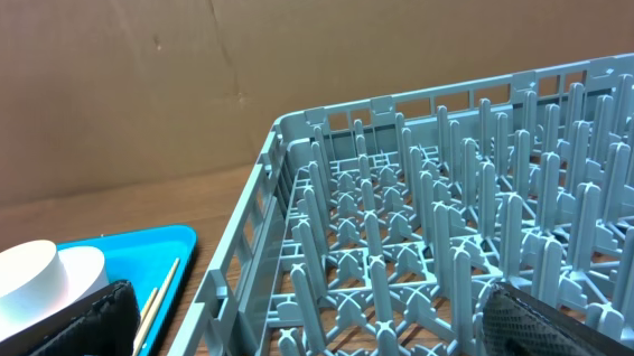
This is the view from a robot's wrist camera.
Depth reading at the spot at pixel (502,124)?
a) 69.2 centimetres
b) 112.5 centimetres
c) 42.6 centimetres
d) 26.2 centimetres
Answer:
c
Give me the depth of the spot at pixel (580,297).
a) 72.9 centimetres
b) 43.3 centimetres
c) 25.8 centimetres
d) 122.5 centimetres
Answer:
c
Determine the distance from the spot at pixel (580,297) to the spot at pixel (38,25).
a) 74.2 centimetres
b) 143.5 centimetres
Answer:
a
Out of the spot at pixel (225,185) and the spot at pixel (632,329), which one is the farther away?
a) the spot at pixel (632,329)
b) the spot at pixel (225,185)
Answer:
b
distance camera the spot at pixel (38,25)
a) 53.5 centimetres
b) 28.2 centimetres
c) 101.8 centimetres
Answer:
a
